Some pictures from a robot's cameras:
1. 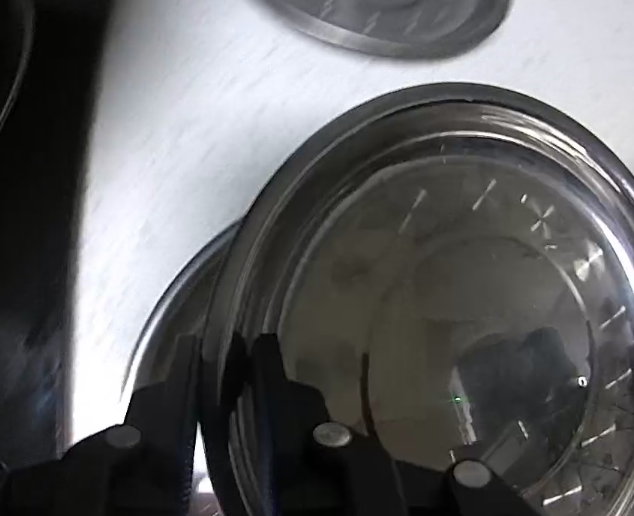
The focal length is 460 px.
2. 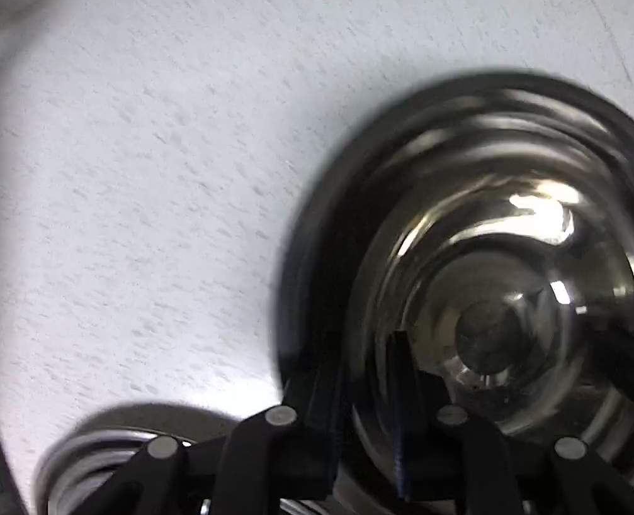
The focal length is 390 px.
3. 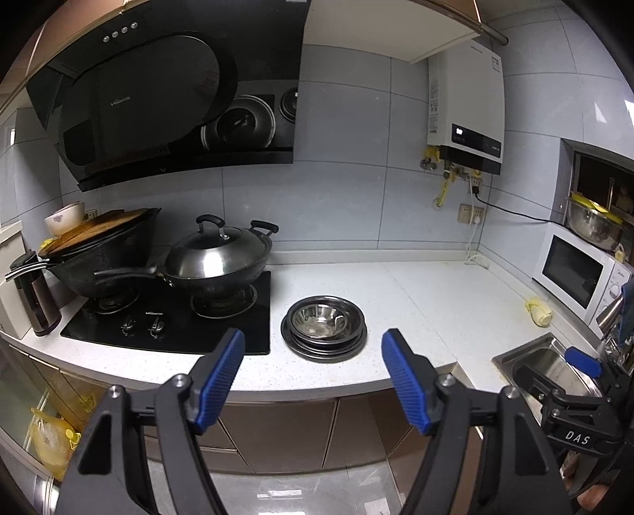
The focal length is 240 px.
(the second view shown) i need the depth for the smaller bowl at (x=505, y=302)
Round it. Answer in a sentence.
The photo places the smaller bowl at (x=505, y=302) at a depth of 0.14 m.

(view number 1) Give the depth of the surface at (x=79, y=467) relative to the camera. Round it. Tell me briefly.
The depth of the surface at (x=79, y=467) is 0.06 m.

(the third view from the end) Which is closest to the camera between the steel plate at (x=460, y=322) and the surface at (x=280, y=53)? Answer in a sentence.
In the depth comparison of the steel plate at (x=460, y=322) and the surface at (x=280, y=53), the closer one is the steel plate at (x=460, y=322).

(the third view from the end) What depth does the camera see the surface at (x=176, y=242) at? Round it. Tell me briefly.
The surface at (x=176, y=242) sits 0.20 m from the camera.

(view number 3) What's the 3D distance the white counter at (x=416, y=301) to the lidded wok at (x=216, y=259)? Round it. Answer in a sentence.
From the white counter at (x=416, y=301) to the lidded wok at (x=216, y=259) it is 0.62 m.

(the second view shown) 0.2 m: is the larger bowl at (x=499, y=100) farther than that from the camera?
no

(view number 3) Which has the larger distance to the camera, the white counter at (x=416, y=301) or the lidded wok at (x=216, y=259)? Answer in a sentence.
Measured from the camera, the farther of the white counter at (x=416, y=301) and the lidded wok at (x=216, y=259) is the white counter.

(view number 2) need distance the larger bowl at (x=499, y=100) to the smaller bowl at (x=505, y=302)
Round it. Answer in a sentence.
The Euclidean distance from the larger bowl at (x=499, y=100) to the smaller bowl at (x=505, y=302) measures 0.08 m.

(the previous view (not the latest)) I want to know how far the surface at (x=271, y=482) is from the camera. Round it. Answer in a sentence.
The distance between the lens and the surface at (x=271, y=482) is 0.06 m.

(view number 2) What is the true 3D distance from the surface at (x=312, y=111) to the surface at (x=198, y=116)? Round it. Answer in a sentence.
The segment joining the surface at (x=312, y=111) and the surface at (x=198, y=116) has a length of 0.05 m.

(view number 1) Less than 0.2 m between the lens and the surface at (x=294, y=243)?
yes

